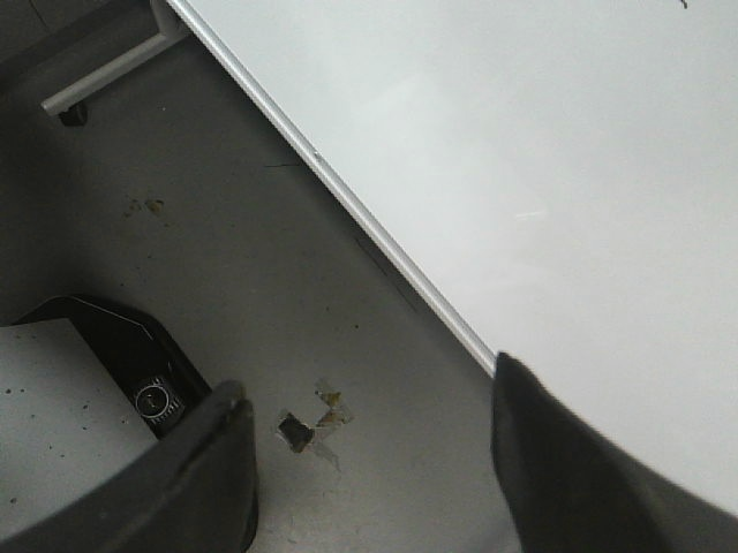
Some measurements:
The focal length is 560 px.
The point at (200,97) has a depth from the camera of 1051 millimeters.
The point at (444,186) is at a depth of 415 millimeters.
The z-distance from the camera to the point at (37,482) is 553 millimeters.
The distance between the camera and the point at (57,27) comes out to 956 millimeters.
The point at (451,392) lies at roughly 1010 millimeters from the camera.
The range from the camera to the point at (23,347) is 670 millimeters.
